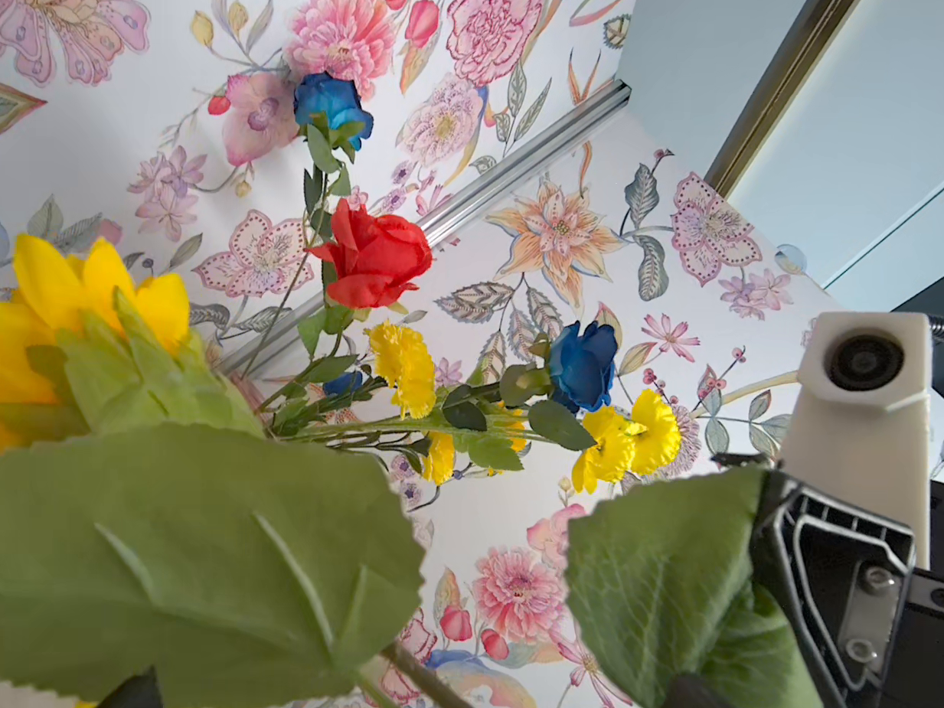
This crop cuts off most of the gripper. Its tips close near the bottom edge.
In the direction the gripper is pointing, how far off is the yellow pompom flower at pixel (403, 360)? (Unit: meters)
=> 0.299
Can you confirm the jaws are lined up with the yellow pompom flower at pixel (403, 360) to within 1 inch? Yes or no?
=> no
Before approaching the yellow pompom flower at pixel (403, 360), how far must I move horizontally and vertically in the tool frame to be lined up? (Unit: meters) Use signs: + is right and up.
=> -0.008, -0.053
